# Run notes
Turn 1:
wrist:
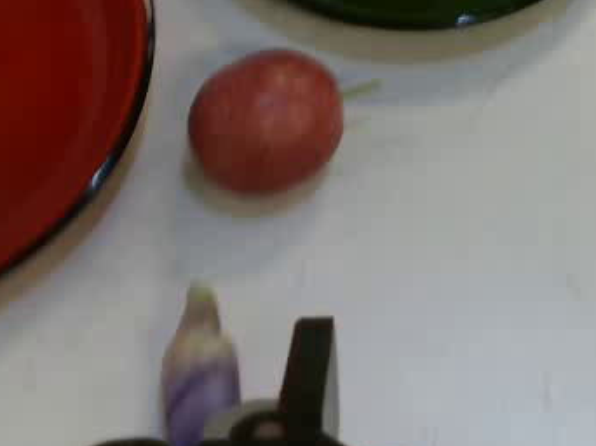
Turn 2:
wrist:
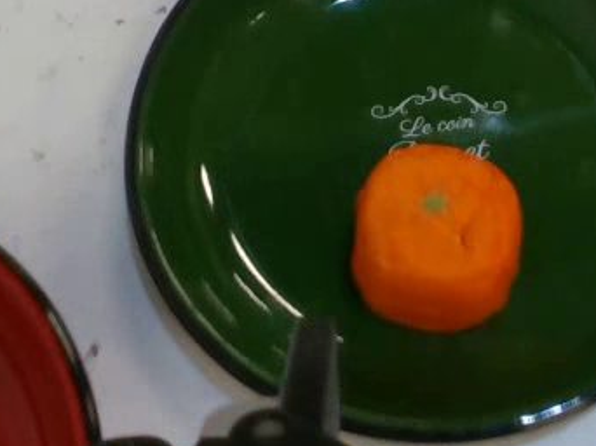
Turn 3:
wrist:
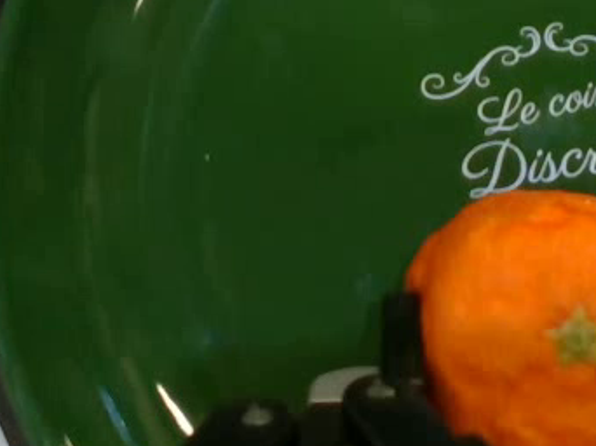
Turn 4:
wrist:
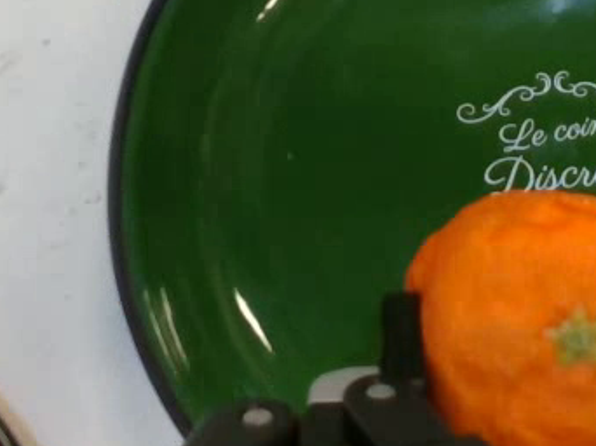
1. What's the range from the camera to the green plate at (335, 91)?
298 millimeters
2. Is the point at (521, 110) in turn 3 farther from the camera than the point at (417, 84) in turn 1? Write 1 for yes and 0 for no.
0
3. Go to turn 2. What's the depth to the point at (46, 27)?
454 millimeters
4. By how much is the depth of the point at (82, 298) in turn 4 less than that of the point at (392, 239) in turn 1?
159 millimeters
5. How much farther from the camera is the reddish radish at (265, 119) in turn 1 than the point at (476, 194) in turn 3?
207 millimeters
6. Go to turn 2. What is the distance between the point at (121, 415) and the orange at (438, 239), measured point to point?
132 millimeters
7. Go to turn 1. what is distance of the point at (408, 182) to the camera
468 millimeters
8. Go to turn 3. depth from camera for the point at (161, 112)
227 millimeters
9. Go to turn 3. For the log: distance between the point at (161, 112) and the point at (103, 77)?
14 millimeters
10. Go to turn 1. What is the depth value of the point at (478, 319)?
447 millimeters
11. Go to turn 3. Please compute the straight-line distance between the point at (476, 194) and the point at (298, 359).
51 millimeters
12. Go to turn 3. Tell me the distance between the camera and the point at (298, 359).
221 millimeters
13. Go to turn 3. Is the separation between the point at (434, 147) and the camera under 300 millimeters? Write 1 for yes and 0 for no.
1
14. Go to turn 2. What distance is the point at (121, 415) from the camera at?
389 millimeters
